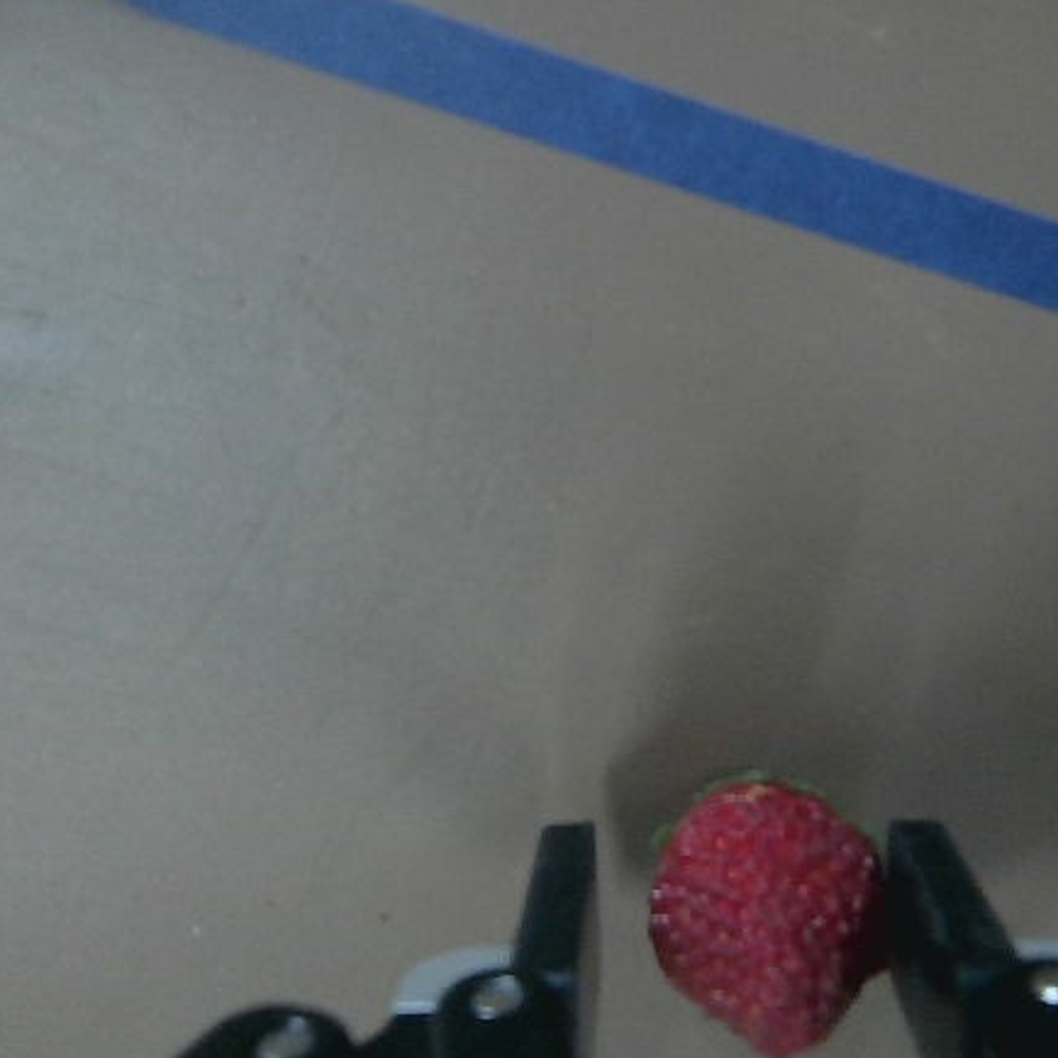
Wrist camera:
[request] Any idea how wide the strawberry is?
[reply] 3 cm
